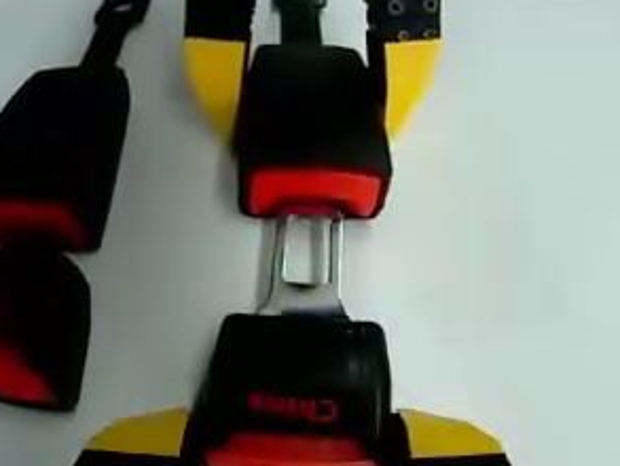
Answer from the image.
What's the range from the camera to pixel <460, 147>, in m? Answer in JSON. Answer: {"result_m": 0.197}
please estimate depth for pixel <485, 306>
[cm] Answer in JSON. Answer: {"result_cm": 16.4}
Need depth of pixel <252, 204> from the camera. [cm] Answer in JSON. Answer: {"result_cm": 15.6}
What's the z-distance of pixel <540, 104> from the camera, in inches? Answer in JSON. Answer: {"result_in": 8.7}
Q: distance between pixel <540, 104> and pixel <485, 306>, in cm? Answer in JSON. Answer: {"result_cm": 12.9}
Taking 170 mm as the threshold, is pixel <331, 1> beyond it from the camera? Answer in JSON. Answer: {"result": true}
